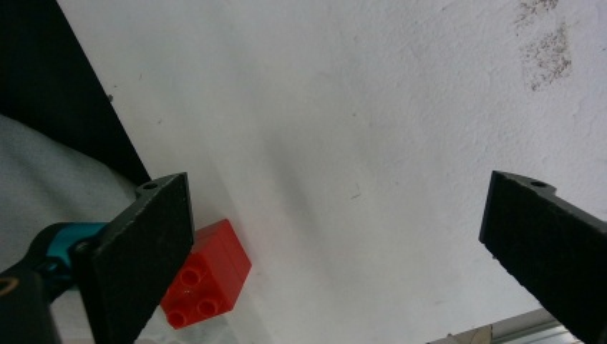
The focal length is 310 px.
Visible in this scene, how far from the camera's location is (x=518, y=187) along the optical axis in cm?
8.1

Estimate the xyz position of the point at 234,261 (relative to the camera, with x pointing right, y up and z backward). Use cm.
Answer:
(-3.4, -4.4, -15.6)

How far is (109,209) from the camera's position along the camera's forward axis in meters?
0.27

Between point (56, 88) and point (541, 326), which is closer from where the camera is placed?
point (541, 326)

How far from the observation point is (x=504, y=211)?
87 mm

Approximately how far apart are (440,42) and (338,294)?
0.466 ft

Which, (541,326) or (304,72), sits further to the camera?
(541,326)

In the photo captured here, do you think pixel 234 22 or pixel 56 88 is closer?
pixel 234 22

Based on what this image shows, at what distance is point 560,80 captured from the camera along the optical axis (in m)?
0.15

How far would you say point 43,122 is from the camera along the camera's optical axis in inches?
10.48

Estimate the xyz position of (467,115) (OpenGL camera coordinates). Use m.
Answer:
(0.083, 0.029, -0.154)

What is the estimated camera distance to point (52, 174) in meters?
0.25

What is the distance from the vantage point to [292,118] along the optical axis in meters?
0.15

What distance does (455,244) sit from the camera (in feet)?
0.56

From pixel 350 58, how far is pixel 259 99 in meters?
0.05

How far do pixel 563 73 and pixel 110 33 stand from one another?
0.22 m

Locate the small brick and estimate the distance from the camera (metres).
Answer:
(206, 284), 0.135 metres

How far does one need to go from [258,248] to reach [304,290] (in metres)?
0.04
